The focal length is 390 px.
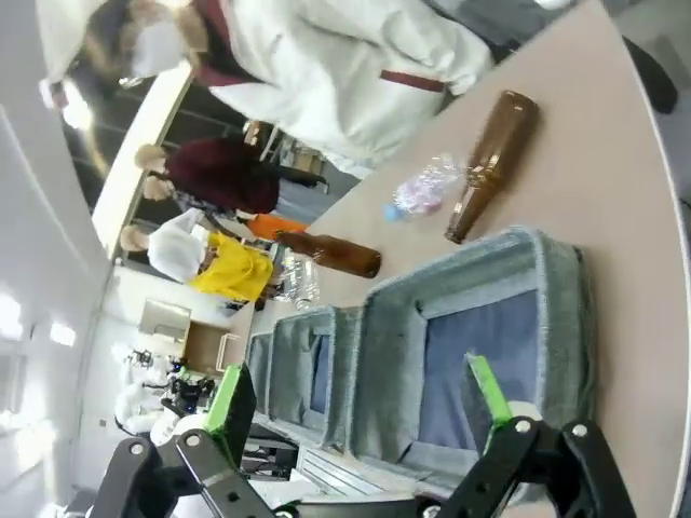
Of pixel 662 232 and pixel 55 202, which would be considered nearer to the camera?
pixel 662 232

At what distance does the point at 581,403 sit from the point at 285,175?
231.9 cm

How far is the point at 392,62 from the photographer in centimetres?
69.7

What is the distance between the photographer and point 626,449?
0.225 metres

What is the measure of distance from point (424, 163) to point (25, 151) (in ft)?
9.125

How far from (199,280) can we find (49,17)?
2598 millimetres

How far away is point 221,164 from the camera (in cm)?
222.3

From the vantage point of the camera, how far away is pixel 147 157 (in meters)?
2.244

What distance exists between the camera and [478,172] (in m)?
0.434

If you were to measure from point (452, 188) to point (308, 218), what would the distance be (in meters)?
2.036

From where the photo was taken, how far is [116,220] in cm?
516.0

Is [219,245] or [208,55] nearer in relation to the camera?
[208,55]

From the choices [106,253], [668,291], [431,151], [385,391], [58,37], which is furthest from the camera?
[106,253]

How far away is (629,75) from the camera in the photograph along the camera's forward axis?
292mm

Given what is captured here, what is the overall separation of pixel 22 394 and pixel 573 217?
3.938m

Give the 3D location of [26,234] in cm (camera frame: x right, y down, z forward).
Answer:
(-249.5, -24.5, 233.0)

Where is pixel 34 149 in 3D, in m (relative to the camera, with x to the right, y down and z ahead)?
(-2.251, -0.841, 2.097)

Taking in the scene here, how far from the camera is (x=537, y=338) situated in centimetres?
34.1

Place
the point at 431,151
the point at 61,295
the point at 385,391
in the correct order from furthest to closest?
1. the point at 61,295
2. the point at 431,151
3. the point at 385,391

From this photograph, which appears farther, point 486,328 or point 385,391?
point 385,391

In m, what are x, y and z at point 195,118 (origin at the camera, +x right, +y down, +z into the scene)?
(-2.083, -2.049, 4.903)

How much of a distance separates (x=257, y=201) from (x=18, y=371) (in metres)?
2.578

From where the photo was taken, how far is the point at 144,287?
570.1 centimetres
